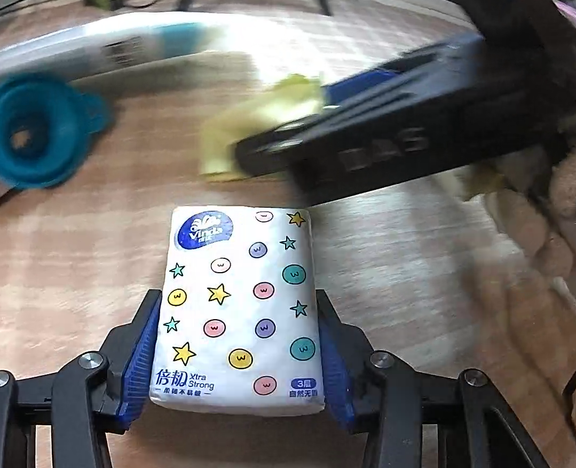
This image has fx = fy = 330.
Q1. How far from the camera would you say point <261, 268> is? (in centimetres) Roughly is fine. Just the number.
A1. 11

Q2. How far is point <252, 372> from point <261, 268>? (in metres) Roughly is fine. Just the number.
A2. 0.03

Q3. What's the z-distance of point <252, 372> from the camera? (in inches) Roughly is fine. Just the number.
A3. 3

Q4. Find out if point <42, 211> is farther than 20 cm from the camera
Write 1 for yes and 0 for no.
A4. 0

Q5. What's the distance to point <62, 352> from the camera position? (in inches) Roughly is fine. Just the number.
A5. 4

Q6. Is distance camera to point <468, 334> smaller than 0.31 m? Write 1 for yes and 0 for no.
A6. 1

